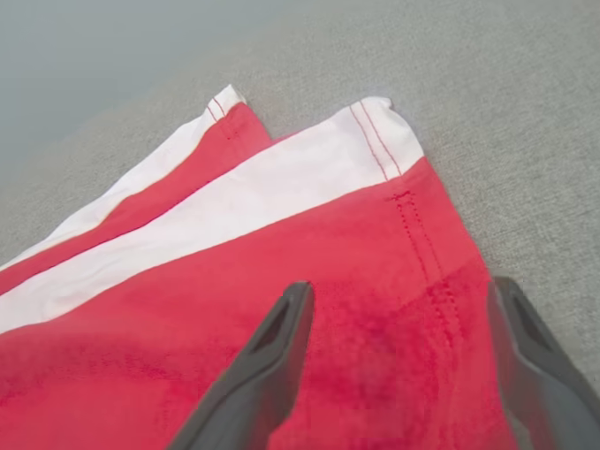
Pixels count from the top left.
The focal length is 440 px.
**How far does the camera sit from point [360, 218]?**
I'd say 15.6 cm.

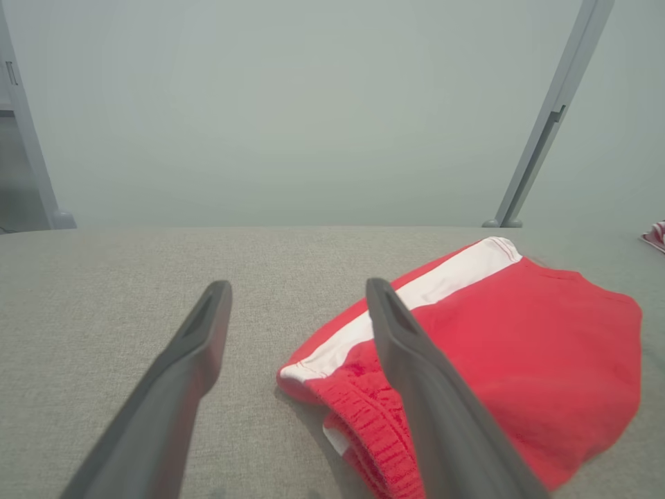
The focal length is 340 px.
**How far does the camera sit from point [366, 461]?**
I'd say 16.8 cm.

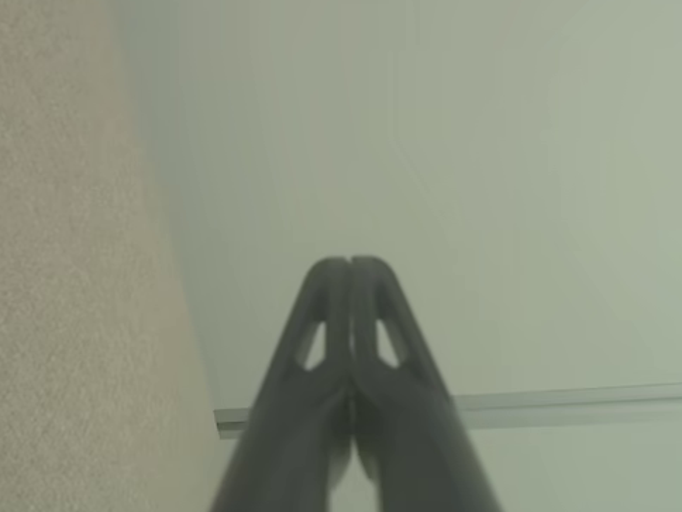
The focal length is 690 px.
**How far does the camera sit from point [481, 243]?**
I'd say 80.7 cm.

